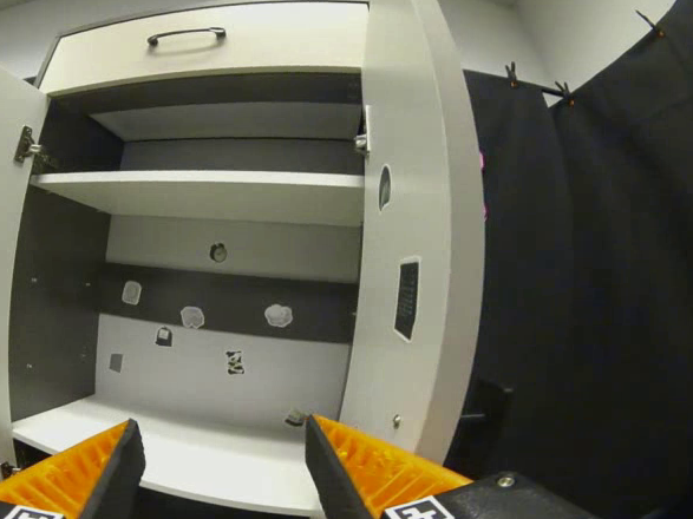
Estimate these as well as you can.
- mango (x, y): No mango visible.
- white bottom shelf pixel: <181, 460>
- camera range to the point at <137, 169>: 61.0 cm.
